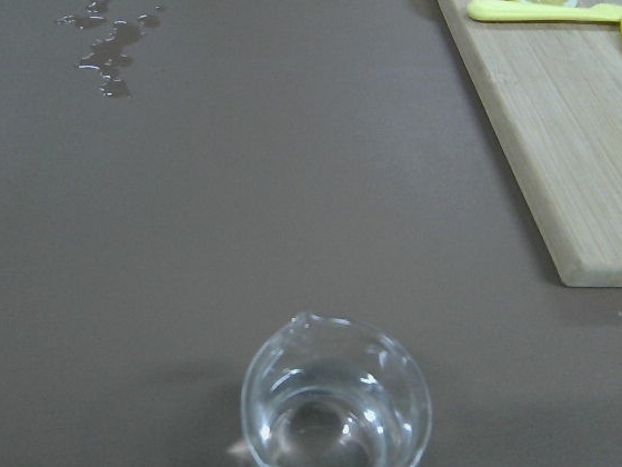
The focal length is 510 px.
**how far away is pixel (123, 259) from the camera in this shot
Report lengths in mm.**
231

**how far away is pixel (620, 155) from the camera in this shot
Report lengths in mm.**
280

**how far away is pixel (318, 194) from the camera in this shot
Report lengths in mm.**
266

